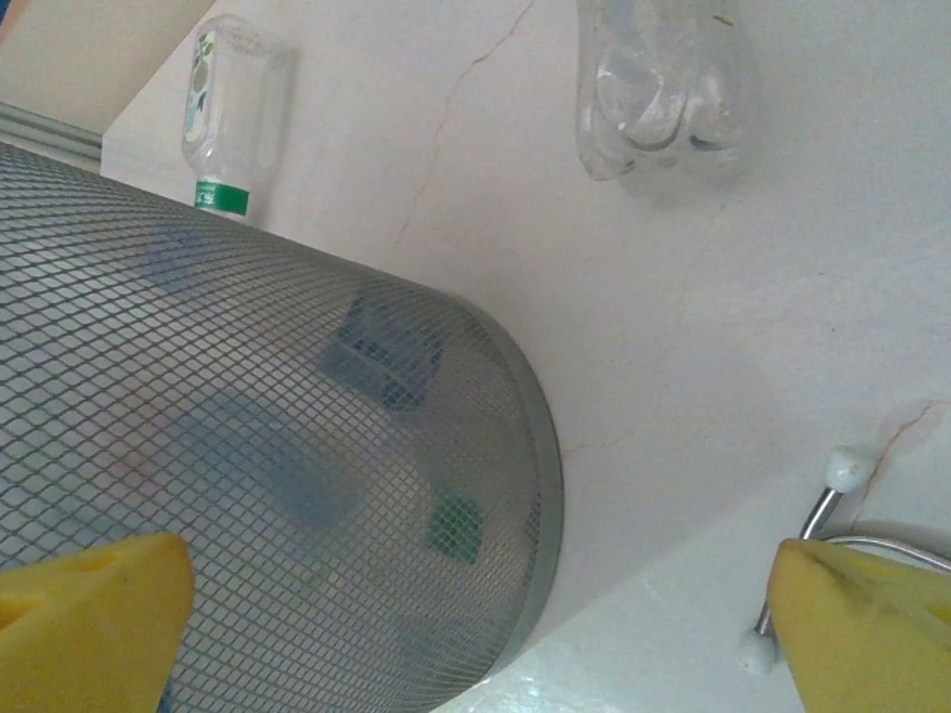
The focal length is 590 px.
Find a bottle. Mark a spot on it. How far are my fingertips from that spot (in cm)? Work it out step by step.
Where the fingertips would meet: at (480, 565), depth ≈ 9.4 cm
Bottle: at (239, 63), depth ≈ 41.5 cm
Ahead = object depth - fingertip depth = 41.5 - 9.4 = 32.1 cm
Right of the fingertips ≈ -16.8 cm
Down from the fingertips ≈ -24.4 cm
Straight-line distance = sqrt(ahead^2 + right^2 + down^2) = sqrt(32.1^2 + (-16.8)^2 + (-24.4)^2) = 43.7 cm
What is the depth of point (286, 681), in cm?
15.8
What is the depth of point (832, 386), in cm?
18.7
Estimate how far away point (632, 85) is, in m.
0.183
